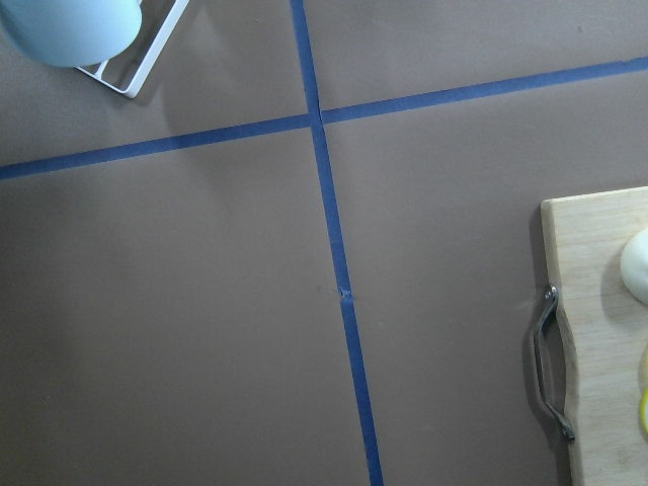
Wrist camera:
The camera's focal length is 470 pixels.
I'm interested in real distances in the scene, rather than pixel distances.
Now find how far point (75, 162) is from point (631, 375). 44.1 centimeters.
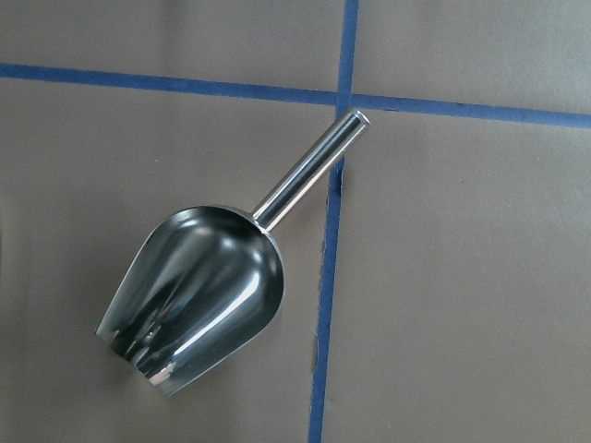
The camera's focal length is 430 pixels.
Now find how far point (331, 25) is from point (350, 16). 1.5 centimeters.
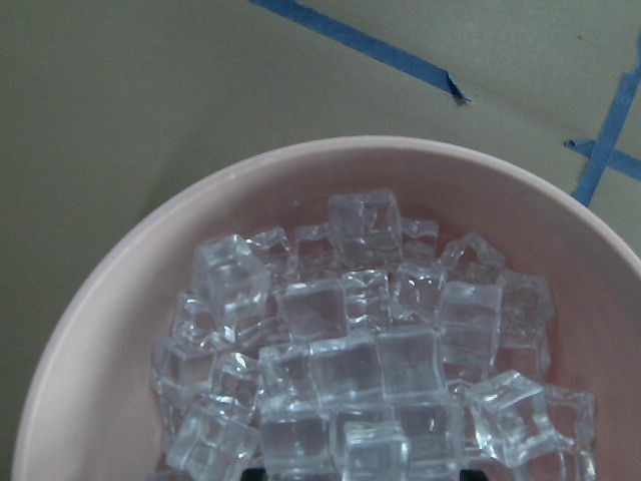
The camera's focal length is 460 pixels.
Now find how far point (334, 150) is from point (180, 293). 8.3 centimeters.
